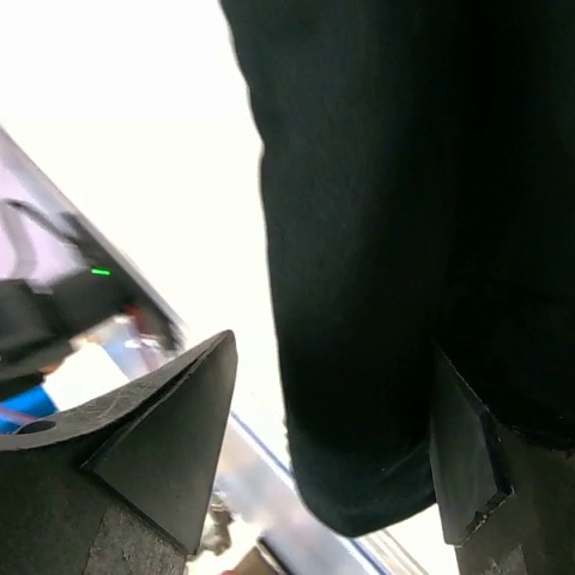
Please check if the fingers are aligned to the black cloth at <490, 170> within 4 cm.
No
